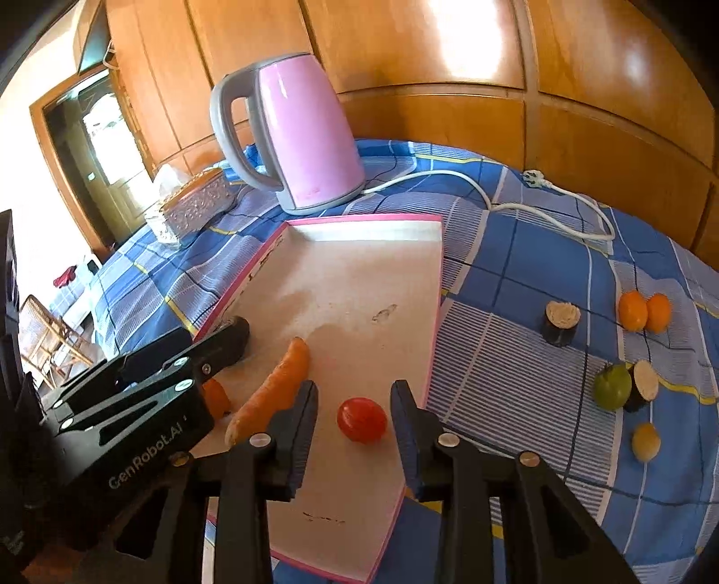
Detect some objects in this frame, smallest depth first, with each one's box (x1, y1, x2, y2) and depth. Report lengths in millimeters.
1. red cherry tomato: [337, 397, 387, 444]; 138 mm
2. black cylindrical food piece: [541, 301, 581, 347]; 165 mm
3. orange carrot: [225, 337, 310, 447]; 169 mm
4. white tray: [198, 214, 442, 583]; 245 mm
5. pink electric kettle: [210, 53, 365, 215]; 309 mm
6. tissue box: [145, 168, 235, 245]; 456 mm

